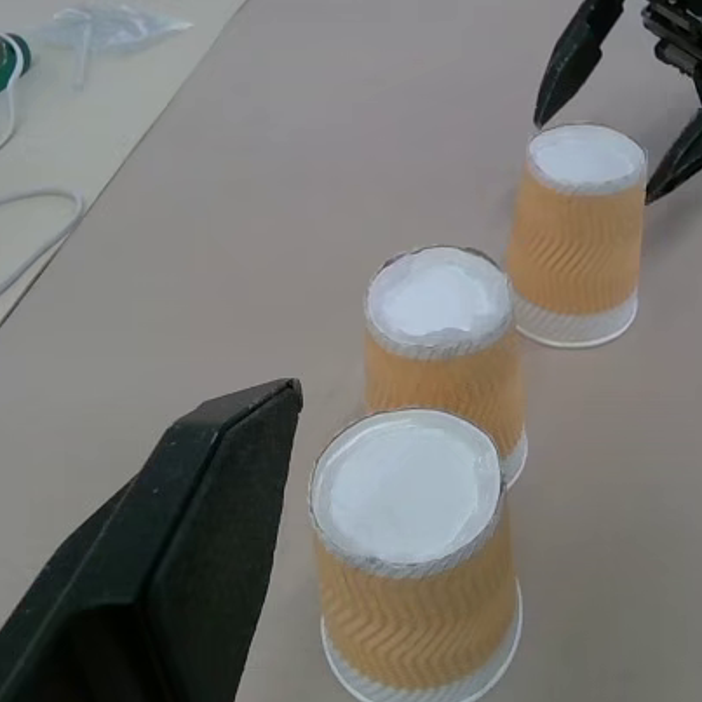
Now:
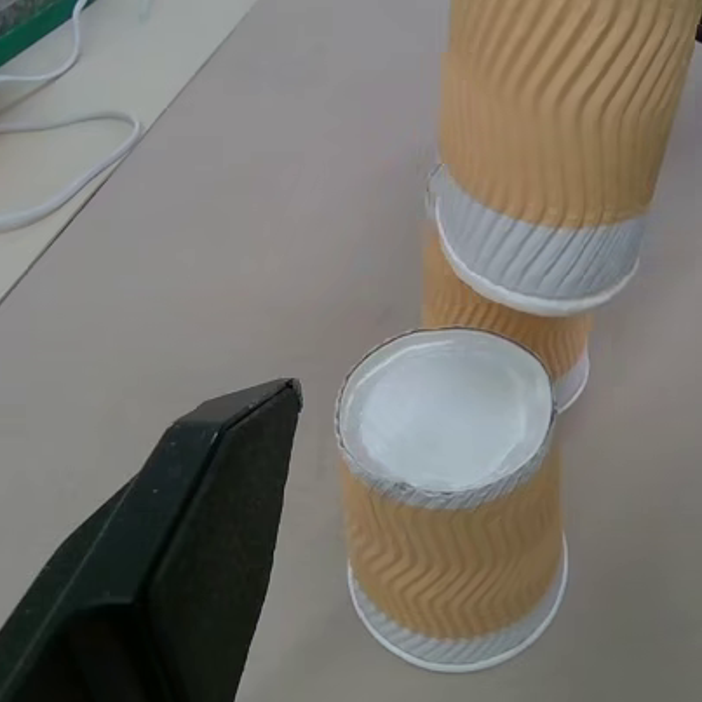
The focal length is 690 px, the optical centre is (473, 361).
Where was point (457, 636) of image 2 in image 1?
[425, 687]
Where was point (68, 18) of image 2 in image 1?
[1, 90]
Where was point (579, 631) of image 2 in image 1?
[535, 671]
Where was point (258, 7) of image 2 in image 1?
[193, 76]
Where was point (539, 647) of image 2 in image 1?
[500, 689]
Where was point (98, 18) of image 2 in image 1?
[32, 90]
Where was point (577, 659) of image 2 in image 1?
[535, 697]
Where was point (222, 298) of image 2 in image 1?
[177, 372]
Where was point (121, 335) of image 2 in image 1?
[78, 414]
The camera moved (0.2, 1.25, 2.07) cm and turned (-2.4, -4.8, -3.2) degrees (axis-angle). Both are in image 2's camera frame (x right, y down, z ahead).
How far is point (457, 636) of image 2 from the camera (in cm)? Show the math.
In image 1: (425, 687)
Lens distortion: small
Without the rotation = (425, 687) rotated by (2.4, 4.8, 3.2) degrees = (466, 650)
Parallax in y = 650 − 636 = 14 px
Pixels from centre = 650 − 361 = 289 px
Depth = (focal length × move down − pixels from centre × move ahead) ÷ parallax = (690 × 1.25 − 289 × 2.07) ÷ 14 = (862.5 − 598.23) ÷ 14 = 264.27 ÷ 14 = 18.9 cm
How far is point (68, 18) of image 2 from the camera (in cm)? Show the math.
In image 1: (1, 90)
Lens distortion: too large to triangulate
Depth by eye ≈ 49.6 cm
